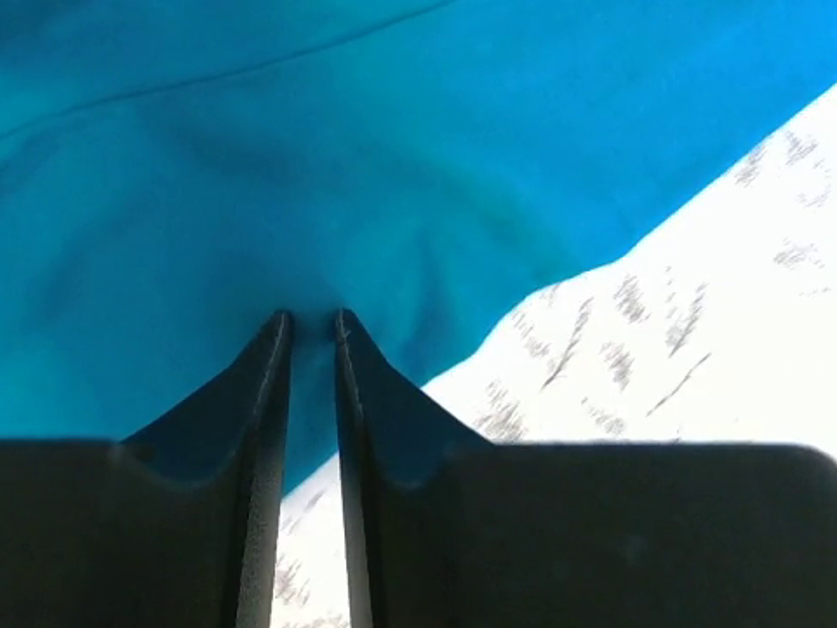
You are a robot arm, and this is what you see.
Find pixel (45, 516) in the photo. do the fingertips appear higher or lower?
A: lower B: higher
B
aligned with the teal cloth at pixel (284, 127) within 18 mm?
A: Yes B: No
B
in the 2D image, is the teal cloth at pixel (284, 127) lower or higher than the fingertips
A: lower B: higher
B
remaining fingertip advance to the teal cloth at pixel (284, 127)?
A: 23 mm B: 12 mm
A
